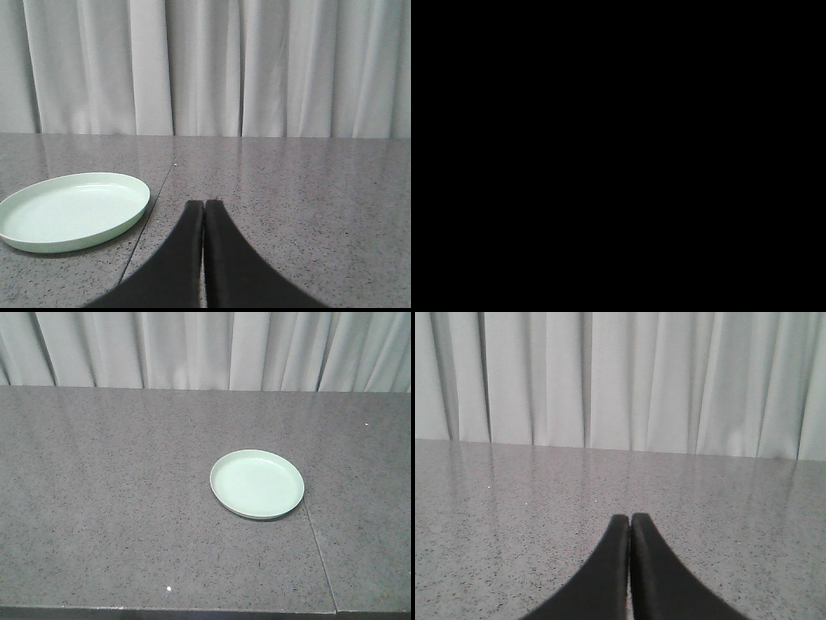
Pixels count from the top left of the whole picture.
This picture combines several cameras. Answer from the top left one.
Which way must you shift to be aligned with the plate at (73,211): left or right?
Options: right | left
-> left
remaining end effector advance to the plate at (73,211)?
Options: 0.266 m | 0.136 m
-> 0.266 m
